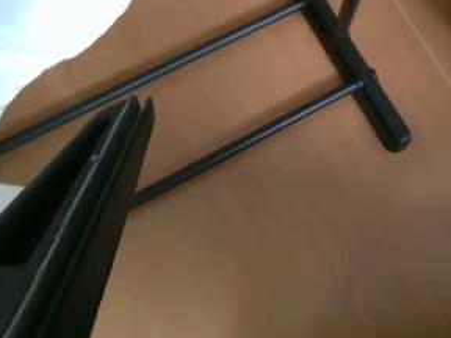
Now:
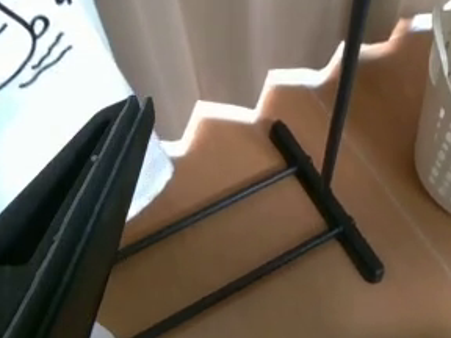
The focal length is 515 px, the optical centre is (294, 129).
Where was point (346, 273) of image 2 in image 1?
[363, 139]
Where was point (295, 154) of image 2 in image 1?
out of view
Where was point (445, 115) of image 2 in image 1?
out of view
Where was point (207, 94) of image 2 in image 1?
out of view
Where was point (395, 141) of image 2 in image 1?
out of view
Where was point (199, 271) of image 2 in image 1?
[180, 133]
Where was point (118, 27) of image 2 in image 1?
out of view
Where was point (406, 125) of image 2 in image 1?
out of view
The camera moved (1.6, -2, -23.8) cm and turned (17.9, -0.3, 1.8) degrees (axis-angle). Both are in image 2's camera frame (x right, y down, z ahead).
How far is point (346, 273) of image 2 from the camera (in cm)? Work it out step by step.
Match in image 1: (363, 139)
Lens distortion: small
With the camera's turn undone = (363, 139) rotated by (-17.9, 0.3, -1.8) degrees = (373, 304)
Disparity in y = 304 - 273 = 31 px
Pixels from centre = 304 - 129 = 175 px
Depth = (focal length * move down - pixels from centre * move ahead) / disparity = (515 * (-2) - 175 * (-23.8)) / 31 = (-1030 - (-4165)) / 31 = 3135 / 31 = 101.1 cm
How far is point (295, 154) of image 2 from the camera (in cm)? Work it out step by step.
Match in image 1: out of view, so can't triangulate
Estimated depth: about 112.5 cm
